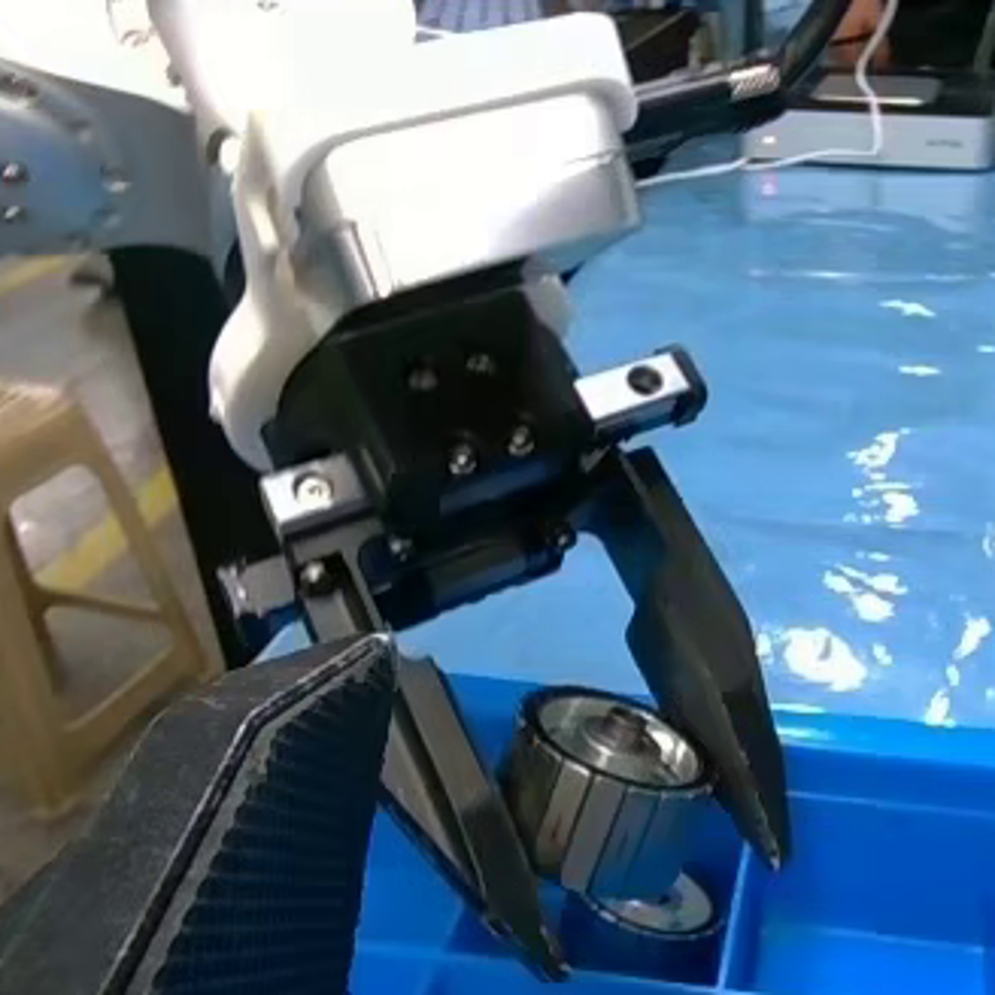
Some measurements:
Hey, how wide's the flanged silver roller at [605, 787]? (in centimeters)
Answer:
Roughly 3.0 cm.
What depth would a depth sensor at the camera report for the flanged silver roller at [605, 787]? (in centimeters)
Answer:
17.3 cm.
